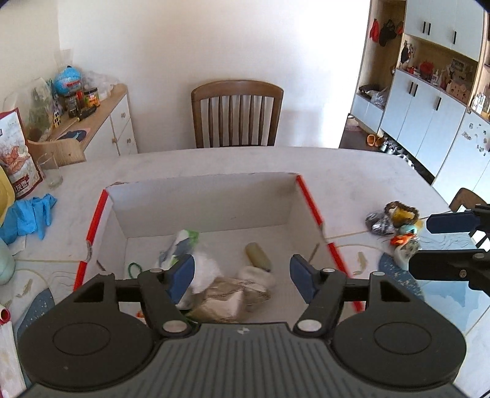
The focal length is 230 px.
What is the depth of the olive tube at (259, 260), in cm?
32.9
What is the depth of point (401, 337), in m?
0.045
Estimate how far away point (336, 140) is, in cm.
142.9
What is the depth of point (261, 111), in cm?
111.0
